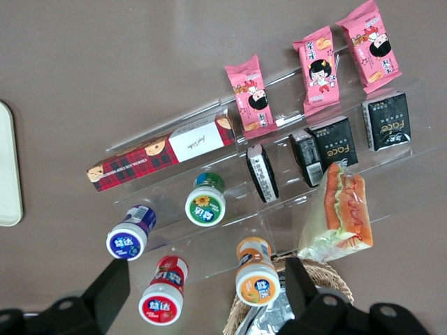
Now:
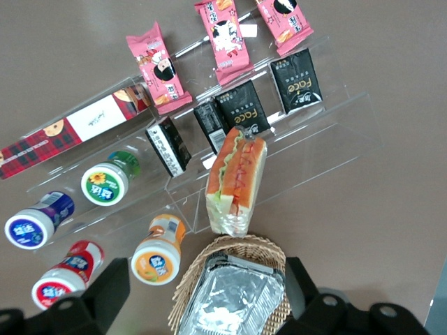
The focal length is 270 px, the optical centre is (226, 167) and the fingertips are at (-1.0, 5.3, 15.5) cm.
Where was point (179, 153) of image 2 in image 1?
[274, 181]
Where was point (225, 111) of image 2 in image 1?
[320, 145]
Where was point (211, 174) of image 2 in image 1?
[327, 209]
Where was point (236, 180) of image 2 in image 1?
[352, 217]
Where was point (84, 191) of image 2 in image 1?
[187, 212]
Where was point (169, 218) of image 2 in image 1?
[259, 241]
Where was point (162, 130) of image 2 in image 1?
[263, 160]
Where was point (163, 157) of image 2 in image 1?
[259, 184]
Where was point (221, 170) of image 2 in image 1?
[336, 206]
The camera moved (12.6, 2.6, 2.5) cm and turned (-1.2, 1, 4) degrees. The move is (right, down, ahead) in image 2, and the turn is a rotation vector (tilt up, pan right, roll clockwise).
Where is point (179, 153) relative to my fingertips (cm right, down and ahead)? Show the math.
Same point in image 1: (274, 181)
Lens distortion: small
With the camera's turn undone = (274, 181) rotated by (1.2, -1, -4) degrees = (270, 172)
Disparity in x = 270 - 179 = 91 px
Pixels from centre = 270 - 226 = 44 px
Depth = (focal length * move right - pixels from centre * move ahead) / disparity = (270 * 12.6 - 44 * 2.5) / 91 = (3402 - 110) / 91 = 3292 / 91 = 36.2 cm
Right of the camera = (x - centre x) * depth / focal length = (179 - 226) * 36.2 / 270 = -6.3 cm
Down from the camera = (y - centre y) * depth / focal length = (153 - 167) * 36.2 / 270 = -1.9 cm
From the fingertips = (right, down, depth) - fingertips = (-6.3, -1.9, 36.2) - (-1.0, 5.3, 15.5) = (-5.3, -7.2, 20.7) cm
Between the fingers? no
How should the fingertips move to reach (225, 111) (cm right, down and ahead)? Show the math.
Same point in image 1: (320, 145)
Lens distortion: small
With the camera's turn undone = (320, 145) rotated by (1.2, -1, -4) degrees = (313, 133)
Disparity in x = 313 - 225 = 88 px
Pixels from centre = 313 - 226 = 87 px
Depth = (focal length * move right - pixels from centre * move ahead) / disparity = (270 * 12.6 - 87 * 2.5) / 88 = (3402 - 217.5) / 88 = 3184.5 / 88 = 36.2 cm
Right of the camera = (x - centre x) * depth / focal length = (225 - 226) * 36.2 / 270 = -0.1 cm
Down from the camera = (y - centre y) * depth / focal length = (111 - 167) * 36.2 / 270 = -7.5 cm
From the fingertips = (right, down, depth) - fingertips = (-0.1, -7.5, 36.2) - (-1.0, 5.3, 15.5) = (0.9, -12.8, 20.7) cm
Between the fingers? no
